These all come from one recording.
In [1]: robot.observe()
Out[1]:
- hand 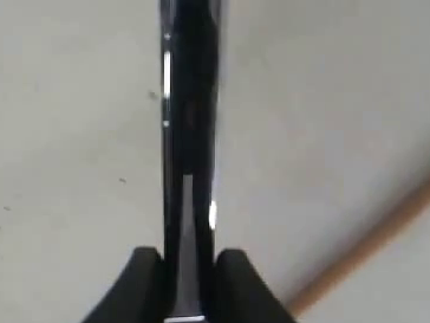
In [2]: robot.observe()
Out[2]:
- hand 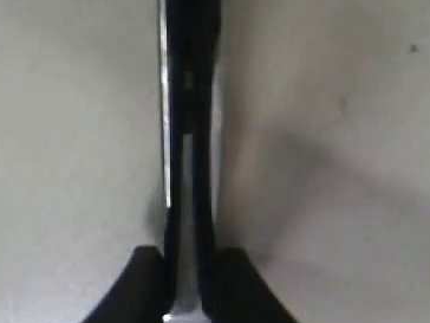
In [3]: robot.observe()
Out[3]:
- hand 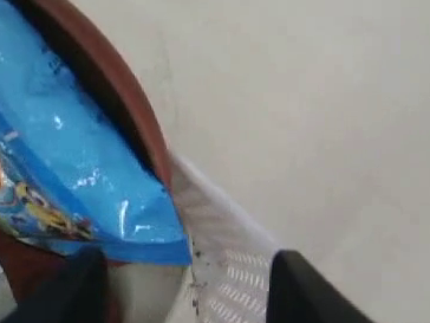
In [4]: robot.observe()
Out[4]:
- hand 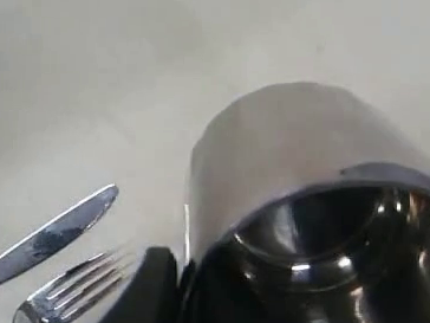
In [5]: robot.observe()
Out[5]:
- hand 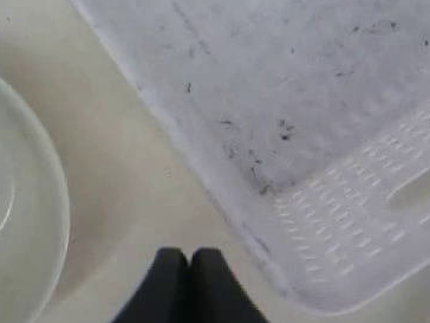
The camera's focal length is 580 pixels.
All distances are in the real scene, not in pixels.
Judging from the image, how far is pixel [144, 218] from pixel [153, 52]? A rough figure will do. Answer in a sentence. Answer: It's about 73 mm.
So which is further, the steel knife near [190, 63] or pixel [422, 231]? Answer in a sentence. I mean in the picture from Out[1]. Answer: Pixel [422, 231] lies farther out.
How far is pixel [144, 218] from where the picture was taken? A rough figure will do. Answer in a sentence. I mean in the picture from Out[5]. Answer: Pixel [144, 218] sits about 260 mm away.
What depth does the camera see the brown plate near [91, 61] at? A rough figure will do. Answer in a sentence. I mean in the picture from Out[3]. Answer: I'd estimate 179 mm.
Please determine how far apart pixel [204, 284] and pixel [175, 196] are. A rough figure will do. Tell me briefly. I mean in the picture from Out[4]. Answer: Around 255 mm, point to point.
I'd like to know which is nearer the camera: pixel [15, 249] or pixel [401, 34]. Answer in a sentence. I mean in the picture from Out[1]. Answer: I'd say pixel [401, 34].
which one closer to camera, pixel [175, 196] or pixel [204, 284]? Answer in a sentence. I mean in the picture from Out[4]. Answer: Pixel [204, 284] is closer.
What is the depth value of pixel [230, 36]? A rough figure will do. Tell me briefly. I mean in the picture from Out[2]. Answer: Depth: 89 mm.
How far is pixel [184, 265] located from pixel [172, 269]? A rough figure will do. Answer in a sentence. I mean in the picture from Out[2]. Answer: I get 3 mm.
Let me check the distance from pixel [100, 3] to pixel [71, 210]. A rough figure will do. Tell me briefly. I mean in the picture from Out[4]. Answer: ~132 mm
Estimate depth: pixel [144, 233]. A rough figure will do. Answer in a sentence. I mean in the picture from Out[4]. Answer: That's 349 mm.
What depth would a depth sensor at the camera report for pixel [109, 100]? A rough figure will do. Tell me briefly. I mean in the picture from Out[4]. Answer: About 357 mm.
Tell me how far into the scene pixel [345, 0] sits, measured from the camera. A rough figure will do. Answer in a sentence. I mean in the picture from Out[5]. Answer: I'd estimate 251 mm.
